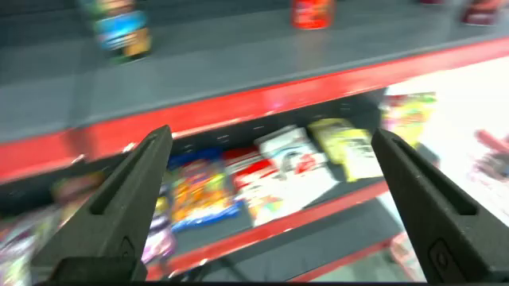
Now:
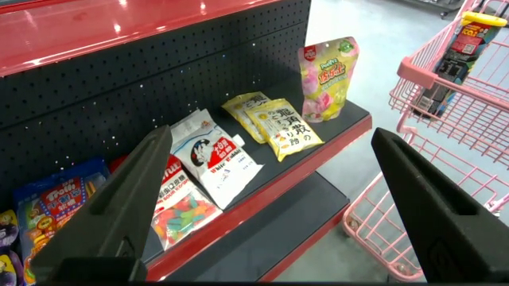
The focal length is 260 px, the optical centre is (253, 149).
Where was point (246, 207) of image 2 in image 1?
[316, 211]
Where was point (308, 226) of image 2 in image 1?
[358, 242]
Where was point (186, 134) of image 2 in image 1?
[281, 145]
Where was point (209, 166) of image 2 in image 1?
[295, 173]
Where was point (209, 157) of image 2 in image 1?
[295, 166]
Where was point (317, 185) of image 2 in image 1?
[373, 210]
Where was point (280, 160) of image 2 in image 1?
[350, 180]
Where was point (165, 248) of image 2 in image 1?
[254, 225]
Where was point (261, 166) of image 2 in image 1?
[335, 182]
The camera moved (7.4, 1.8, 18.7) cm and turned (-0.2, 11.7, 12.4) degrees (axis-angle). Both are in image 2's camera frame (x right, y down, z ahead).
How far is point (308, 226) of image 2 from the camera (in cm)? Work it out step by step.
Match in image 1: (358, 242)
Lens distortion: small
With the camera's turn undone = (358, 242) rotated by (0.2, -11.7, -12.4) degrees = (316, 217)
Parallax in y = 217 - 226 = -9 px, too small to triangulate
Estimated depth ≈ 92.4 cm
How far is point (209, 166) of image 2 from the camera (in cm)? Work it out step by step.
Match in image 1: (295, 173)
Lens distortion: small
With the camera's turn undone = (295, 173) rotated by (0.2, -11.7, -12.4) degrees = (246, 168)
Parallax in x = 246 - 209 = 37 px
Pixels from centre = 246 - 253 = -7 px
Depth = (focal length * move right - pixels from centre * move ahead) / parallax = (260 * 7.4 - (-7) * 18.7) / 37 = (1924 - (-130.9)) / 37 = 2054.9 / 37 = 55.5 cm
